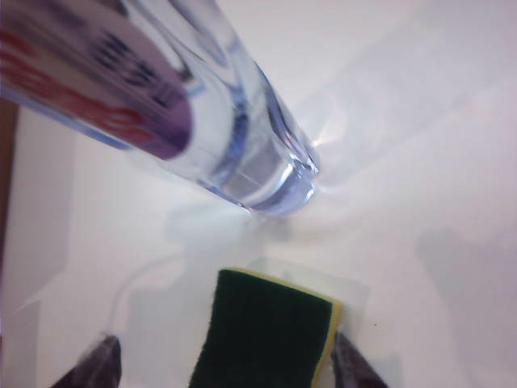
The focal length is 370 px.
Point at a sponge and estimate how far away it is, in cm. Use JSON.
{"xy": [271, 331], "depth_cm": 20.1}
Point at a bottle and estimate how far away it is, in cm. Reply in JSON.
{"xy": [157, 77], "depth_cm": 9.5}
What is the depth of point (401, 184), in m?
0.220
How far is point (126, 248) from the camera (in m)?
0.284
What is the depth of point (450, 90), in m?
0.220
